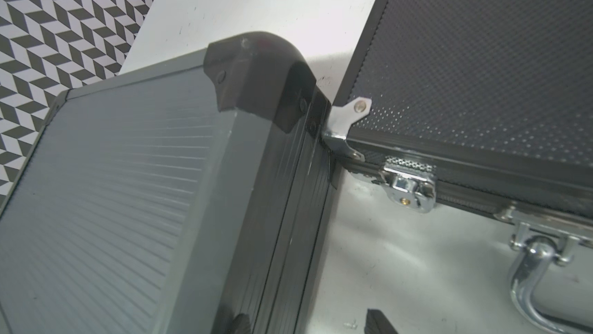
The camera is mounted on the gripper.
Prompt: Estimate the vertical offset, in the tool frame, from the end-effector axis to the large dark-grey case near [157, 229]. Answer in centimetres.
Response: The gripper should go 2.6 centimetres up.

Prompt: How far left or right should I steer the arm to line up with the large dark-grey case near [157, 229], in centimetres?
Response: From here, 6.1 centimetres to the left.

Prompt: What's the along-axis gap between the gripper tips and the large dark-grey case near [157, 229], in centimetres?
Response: Around 2.3 centimetres forward.

